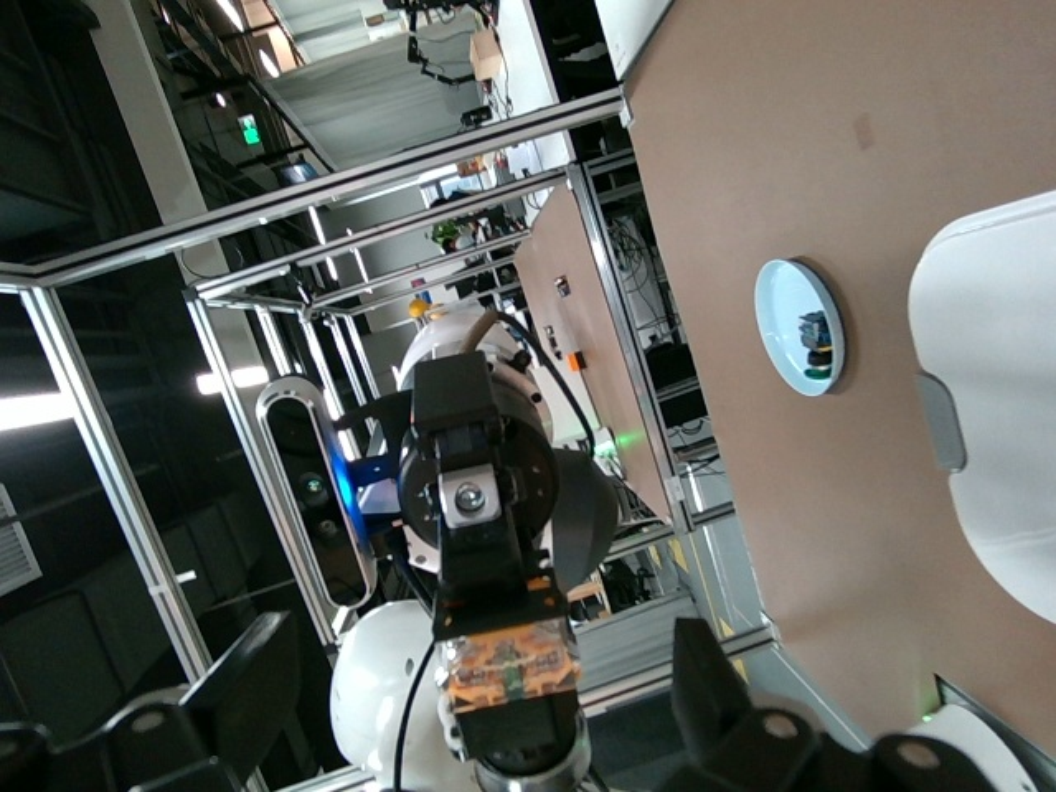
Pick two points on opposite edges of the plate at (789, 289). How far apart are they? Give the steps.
True size ≈ 18.3 cm
Edge pixels: (783, 259), (817, 395)
Size in pixels = √((817 − 783)² + (395 − 259)²) = 140 px
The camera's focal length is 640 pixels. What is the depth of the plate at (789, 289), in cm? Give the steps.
Depth = focal length × true size / size in pixels = 640 × 18.3 / 140 = 83.7 cm
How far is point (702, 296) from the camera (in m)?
1.172
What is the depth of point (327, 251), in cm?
190.4
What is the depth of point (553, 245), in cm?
259.2
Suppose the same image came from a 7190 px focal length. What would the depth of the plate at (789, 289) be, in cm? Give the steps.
Depth = focal length × true size / size in pixels = 7190 × 18.3 / 140 = 939.8 cm
